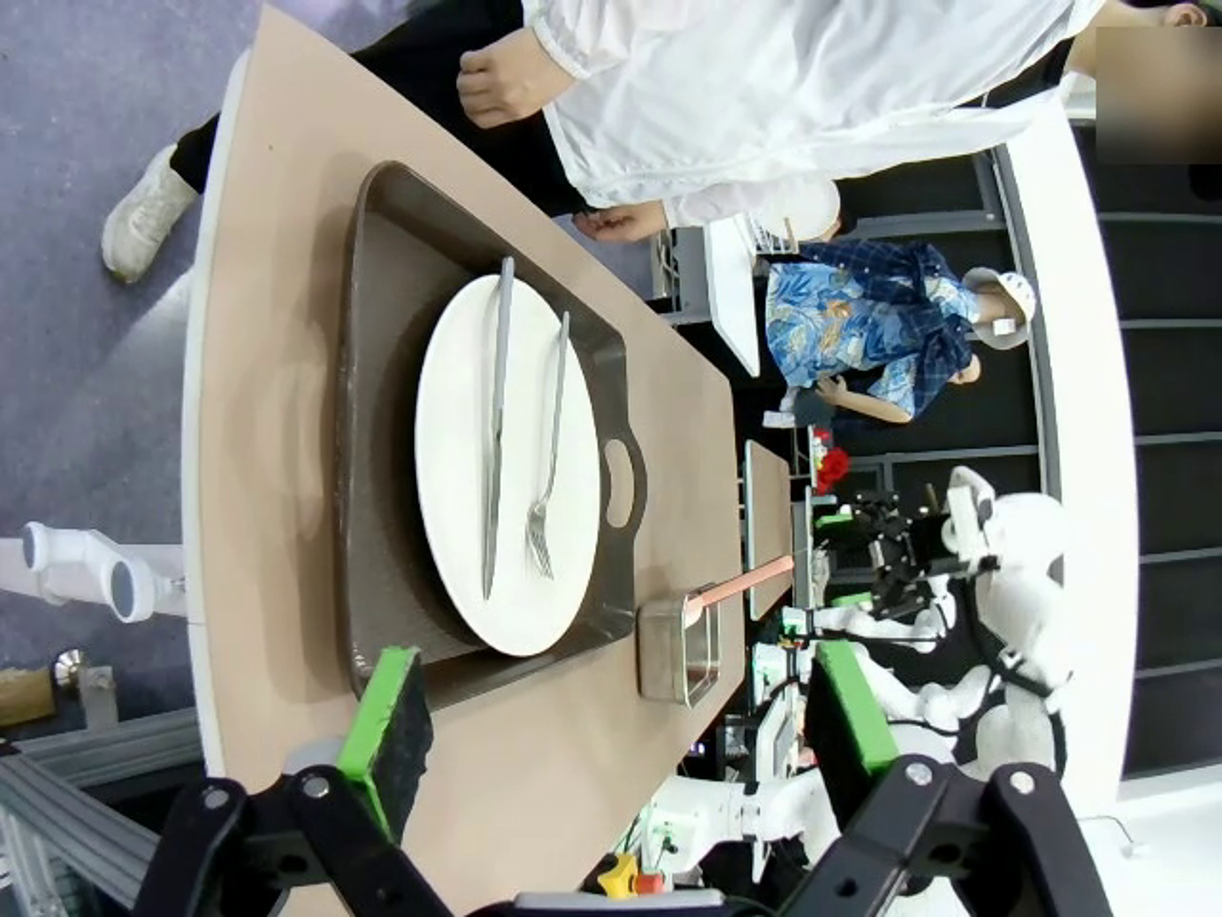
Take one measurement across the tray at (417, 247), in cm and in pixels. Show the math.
Physical size ≈ 28.5 cm
Edge pixels: (491, 232), (491, 688)
Size in pixels = 688 - 232 = 456 px
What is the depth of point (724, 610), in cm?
116.1
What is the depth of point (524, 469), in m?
0.481
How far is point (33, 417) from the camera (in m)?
0.795
